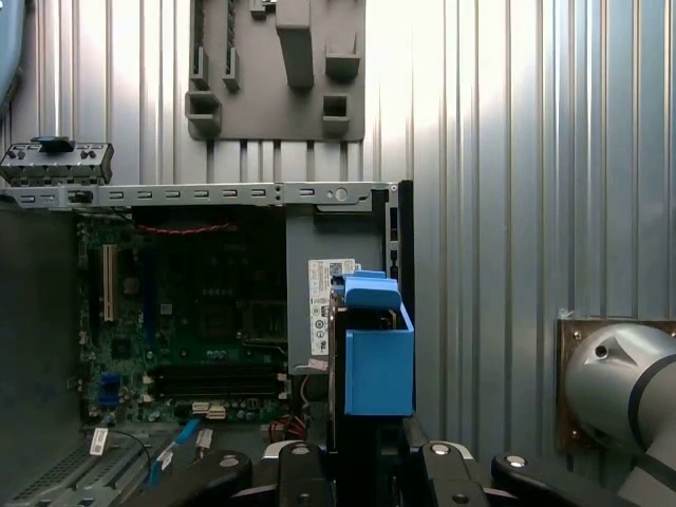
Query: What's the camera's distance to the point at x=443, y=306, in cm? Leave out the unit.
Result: 50.3
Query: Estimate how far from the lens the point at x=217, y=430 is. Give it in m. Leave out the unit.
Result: 0.488
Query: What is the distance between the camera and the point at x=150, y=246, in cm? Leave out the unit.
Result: 47.4
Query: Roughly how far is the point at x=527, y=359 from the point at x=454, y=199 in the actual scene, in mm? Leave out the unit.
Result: 215
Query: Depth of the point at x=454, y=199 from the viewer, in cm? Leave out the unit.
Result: 50.3
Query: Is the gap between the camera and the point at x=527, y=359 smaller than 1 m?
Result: yes
